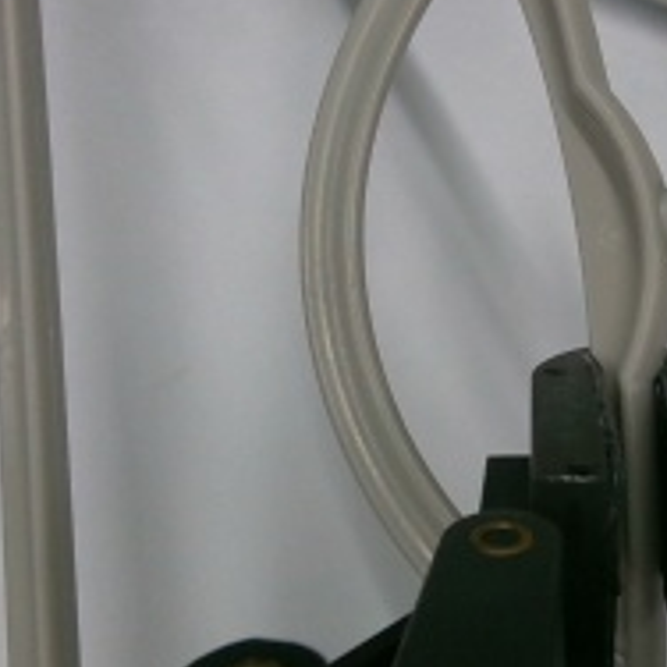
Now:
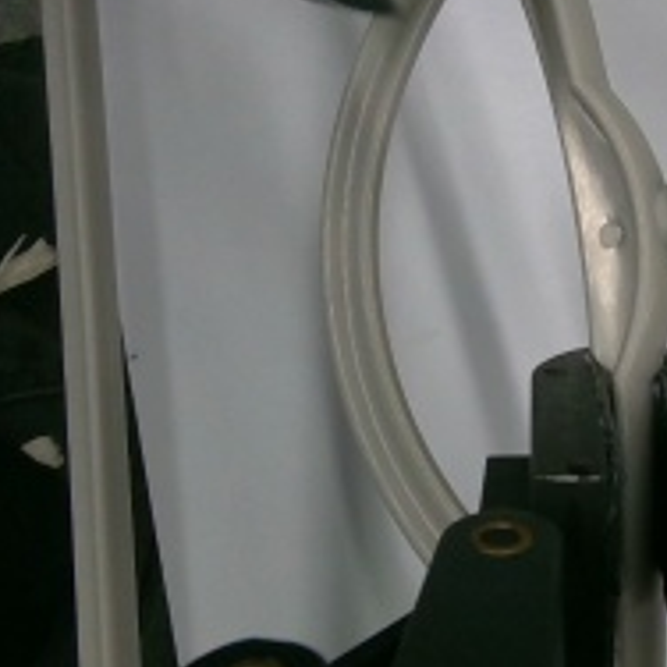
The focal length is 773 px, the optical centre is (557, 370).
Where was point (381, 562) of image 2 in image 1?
[150, 636]
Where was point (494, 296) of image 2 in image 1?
[236, 330]
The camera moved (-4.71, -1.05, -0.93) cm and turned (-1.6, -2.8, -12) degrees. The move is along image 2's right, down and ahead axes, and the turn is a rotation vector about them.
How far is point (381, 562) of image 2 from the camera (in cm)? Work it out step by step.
Same point in image 1: (150, 636)
Lens distortion: small
Without the rotation = (150, 636) rotated by (1.6, 2.8, 12) degrees = (157, 523)
Shift in x = 157 − 381 = -224 px
Pixels from centre = 157 − 557 = -400 px
Depth = (focal length × move right − pixels from centre × move ahead) ÷ shift = (773 × (-4.71) − (-400) × (-0.93)) ÷ (-224) = (-3640.83 − 372) ÷ (-224) = -4012.83 ÷ (-224) = 17.9 cm
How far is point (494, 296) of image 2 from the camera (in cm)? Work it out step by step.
Same point in image 1: (236, 330)
Lens distortion: small
Without the rotation = (236, 330) rotated by (1.6, 2.8, 12) degrees = (296, 248)
Shift in x = 296 − 494 = -198 px
Pixels from centre = 296 − 557 = -261 px
Depth = (focal length × move right − pixels from centre × move ahead) ÷ shift = (773 × (-4.71) − (-261) × (-0.93)) ÷ (-198) = (-3640.83 − 242.73) ÷ (-198) = -3883.56 ÷ (-198) = 19.6 cm
